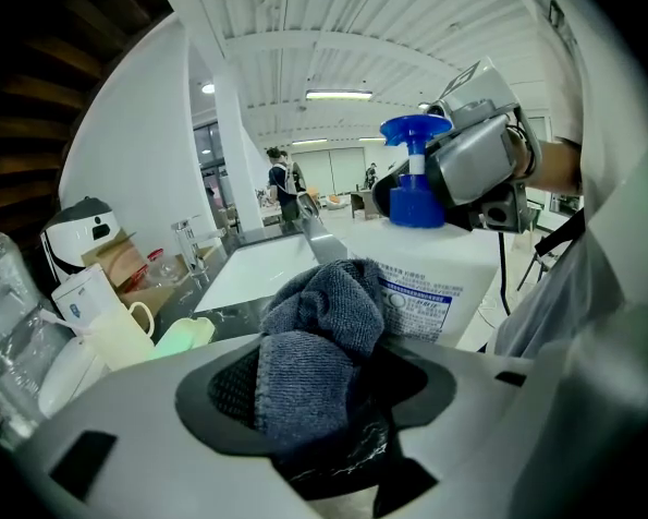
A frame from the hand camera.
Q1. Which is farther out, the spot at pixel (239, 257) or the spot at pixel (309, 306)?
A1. The spot at pixel (239, 257) is more distant.

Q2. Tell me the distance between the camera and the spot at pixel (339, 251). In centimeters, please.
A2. About 44.5 cm.

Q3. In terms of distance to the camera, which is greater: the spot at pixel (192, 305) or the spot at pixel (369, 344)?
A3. I'd go with the spot at pixel (192, 305).

